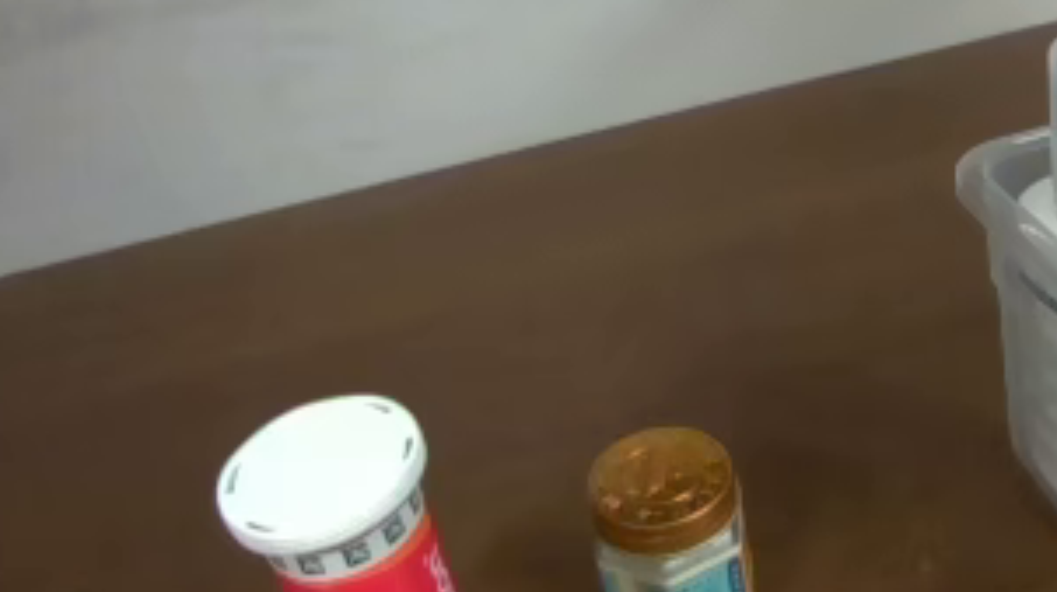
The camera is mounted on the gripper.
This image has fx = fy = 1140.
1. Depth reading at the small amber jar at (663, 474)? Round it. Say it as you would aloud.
thirty centimetres
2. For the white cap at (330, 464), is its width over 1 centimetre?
yes
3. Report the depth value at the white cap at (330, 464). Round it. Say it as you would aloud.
eighteen centimetres
